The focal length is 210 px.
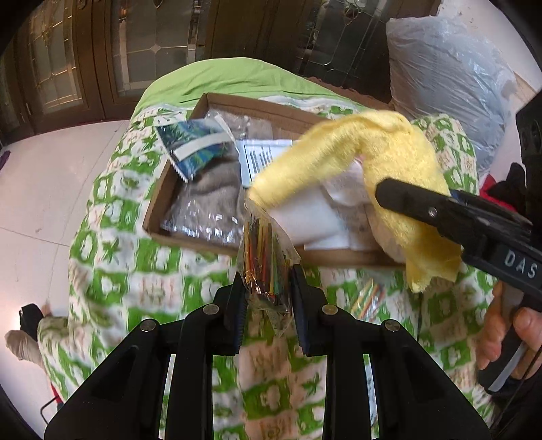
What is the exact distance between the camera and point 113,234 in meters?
0.16

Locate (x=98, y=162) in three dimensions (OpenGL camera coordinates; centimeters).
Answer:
(-82.0, 28.5, -72.7)

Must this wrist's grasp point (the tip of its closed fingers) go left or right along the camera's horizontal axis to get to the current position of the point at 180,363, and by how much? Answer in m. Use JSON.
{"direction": "left", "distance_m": 0.027}

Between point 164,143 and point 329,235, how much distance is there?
0.18 meters

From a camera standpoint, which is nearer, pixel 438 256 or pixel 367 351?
pixel 367 351

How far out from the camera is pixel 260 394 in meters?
0.14

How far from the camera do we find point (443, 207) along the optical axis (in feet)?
0.26

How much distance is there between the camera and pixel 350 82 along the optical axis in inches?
32.95

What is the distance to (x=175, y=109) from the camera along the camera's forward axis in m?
0.27

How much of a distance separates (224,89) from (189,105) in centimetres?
6.2

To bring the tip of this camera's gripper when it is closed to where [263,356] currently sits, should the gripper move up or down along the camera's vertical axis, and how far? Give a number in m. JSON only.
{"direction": "down", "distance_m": 0.083}

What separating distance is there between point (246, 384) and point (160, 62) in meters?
1.16

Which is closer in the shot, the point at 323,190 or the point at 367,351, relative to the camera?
the point at 367,351

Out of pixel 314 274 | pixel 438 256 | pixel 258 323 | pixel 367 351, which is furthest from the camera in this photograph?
pixel 314 274

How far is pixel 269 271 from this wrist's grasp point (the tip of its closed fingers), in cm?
3.4

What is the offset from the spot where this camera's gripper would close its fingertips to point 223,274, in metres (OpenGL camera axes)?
(-0.040, -0.012, -0.048)

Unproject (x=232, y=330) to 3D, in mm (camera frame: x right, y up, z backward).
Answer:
(-13, -41, -70)

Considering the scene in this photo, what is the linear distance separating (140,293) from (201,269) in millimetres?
60

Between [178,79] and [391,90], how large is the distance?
2.125ft

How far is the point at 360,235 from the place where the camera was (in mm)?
225

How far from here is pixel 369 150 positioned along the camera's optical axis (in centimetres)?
10.4

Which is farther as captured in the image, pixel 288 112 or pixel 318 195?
pixel 288 112

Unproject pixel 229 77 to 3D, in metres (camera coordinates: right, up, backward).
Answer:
(-0.064, 0.240, -0.282)

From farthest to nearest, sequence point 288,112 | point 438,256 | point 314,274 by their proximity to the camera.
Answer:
point 288,112
point 314,274
point 438,256

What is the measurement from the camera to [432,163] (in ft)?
0.30

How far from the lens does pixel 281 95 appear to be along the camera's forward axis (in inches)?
11.49

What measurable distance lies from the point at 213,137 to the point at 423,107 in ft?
1.69
